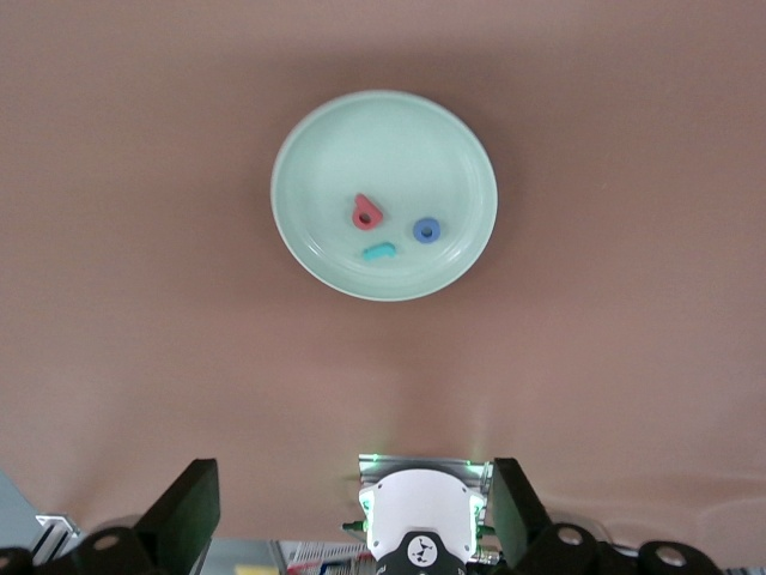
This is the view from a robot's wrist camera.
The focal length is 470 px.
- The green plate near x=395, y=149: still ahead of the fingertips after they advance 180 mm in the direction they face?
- yes
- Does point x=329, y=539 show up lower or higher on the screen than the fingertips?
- In the camera image, point x=329, y=539 appears lower than the fingertips.
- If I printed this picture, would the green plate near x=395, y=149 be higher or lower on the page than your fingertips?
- In the picture, the green plate near x=395, y=149 appears higher than the fingertips.
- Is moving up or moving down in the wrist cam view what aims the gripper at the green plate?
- In the wrist camera frame, the gripper points at the green plate by going up.
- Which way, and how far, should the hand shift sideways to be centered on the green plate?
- The left/right gap between the gripper fingers and the green plate measures 17 mm right.
